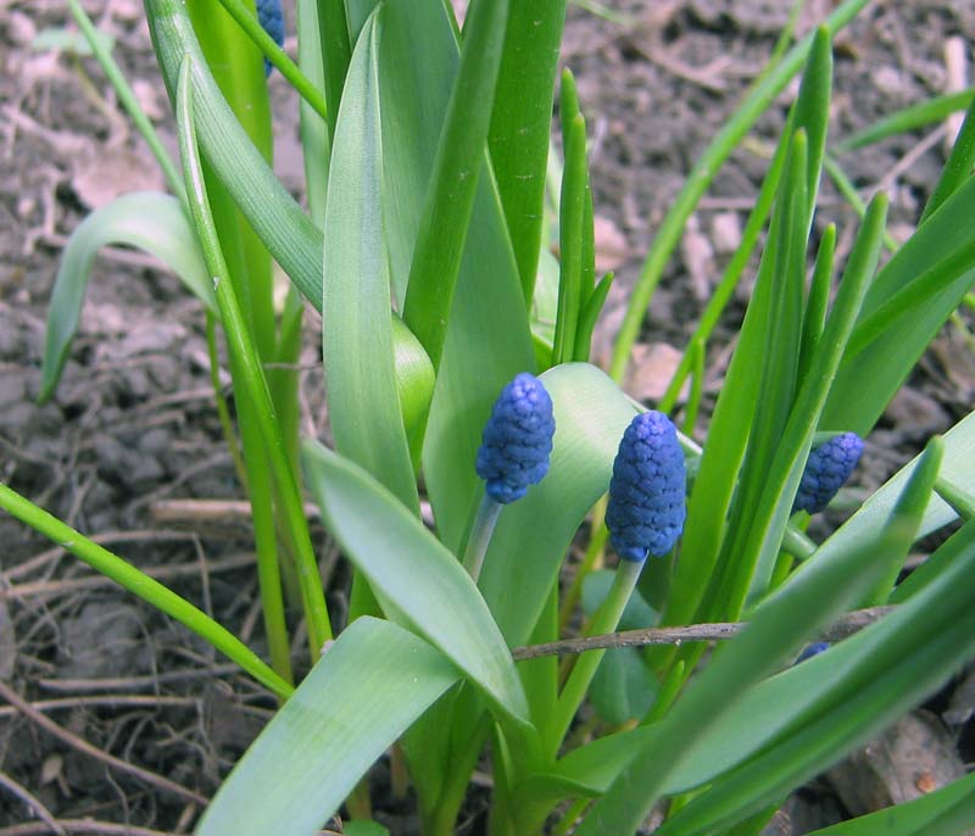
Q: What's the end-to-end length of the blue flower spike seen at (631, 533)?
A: 2.1 in
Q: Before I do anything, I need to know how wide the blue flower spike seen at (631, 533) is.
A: 0.4 in
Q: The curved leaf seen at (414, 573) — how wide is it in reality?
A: 0.5 in
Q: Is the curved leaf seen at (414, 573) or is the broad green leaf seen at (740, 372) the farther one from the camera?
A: the broad green leaf
